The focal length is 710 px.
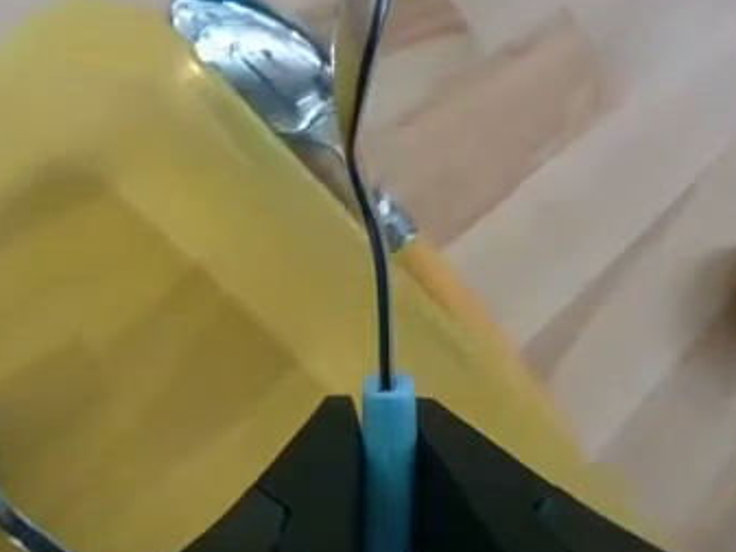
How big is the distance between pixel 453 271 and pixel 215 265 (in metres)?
0.078

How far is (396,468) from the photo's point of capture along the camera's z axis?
87mm

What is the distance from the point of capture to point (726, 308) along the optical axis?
290 mm

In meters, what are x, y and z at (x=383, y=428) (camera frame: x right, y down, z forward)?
(0.002, 0.019, 0.088)

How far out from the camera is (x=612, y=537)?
64 millimetres

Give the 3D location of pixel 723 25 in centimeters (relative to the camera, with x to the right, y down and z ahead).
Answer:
(15.2, -10.7, 31.7)

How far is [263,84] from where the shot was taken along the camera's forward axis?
0.656 feet

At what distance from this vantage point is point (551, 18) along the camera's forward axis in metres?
0.269

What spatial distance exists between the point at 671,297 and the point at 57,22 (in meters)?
0.230

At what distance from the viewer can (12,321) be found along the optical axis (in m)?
0.166

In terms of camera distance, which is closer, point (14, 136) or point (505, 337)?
point (14, 136)

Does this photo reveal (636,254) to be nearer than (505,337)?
No

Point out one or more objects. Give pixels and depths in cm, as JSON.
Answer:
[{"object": "blue-handled spoon", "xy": [387, 494], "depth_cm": 8.6}]

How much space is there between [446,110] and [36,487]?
0.168 meters

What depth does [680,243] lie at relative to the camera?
0.283m

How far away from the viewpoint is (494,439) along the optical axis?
8.93 inches

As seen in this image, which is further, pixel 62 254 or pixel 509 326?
pixel 509 326

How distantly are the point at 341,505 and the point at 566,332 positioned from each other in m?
0.194
